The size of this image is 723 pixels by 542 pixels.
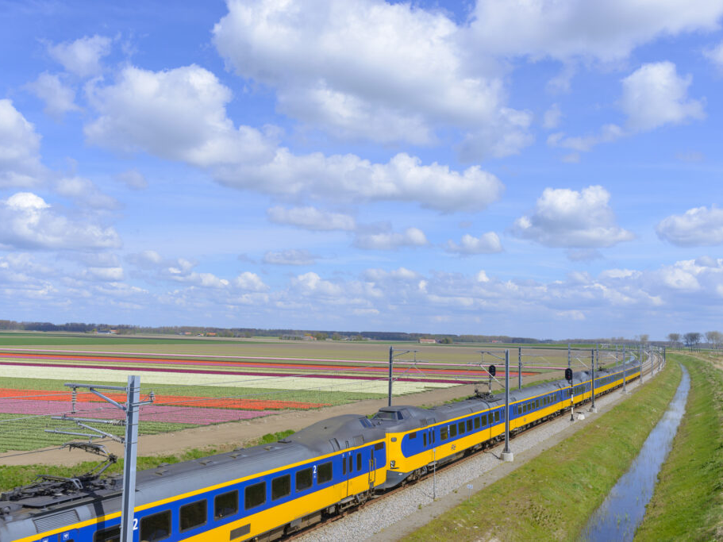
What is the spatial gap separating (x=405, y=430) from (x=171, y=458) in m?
15.3

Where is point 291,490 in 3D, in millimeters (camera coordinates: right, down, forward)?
(-2542, 8003, 21042)

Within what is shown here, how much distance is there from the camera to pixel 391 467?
27.7 m

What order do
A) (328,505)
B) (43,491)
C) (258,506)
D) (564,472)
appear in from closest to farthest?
(43,491)
(258,506)
(328,505)
(564,472)

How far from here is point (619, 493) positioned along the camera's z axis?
35.5 m

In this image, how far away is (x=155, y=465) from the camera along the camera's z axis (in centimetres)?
3349

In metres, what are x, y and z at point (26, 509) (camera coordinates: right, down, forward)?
(-8.09, 5.78, 13.81)

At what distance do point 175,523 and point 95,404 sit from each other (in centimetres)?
4974

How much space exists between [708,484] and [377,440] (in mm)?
19011

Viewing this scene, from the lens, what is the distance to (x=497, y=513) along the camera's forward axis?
2640 centimetres

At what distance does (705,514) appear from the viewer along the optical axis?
26.4 meters

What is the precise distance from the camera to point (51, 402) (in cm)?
5856

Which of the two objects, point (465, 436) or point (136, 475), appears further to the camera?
point (465, 436)

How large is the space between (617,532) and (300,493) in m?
17.1

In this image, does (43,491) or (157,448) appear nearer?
(43,491)

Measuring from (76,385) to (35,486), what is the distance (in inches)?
111

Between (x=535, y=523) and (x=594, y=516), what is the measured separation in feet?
21.4

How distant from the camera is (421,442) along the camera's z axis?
3015 cm

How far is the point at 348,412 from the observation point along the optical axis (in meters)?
55.4

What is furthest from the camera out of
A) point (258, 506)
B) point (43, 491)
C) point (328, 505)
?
point (328, 505)

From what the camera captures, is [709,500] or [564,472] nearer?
[709,500]

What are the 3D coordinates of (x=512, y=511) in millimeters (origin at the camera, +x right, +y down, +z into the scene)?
(6945, 11117, 27000)

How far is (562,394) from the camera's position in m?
57.0
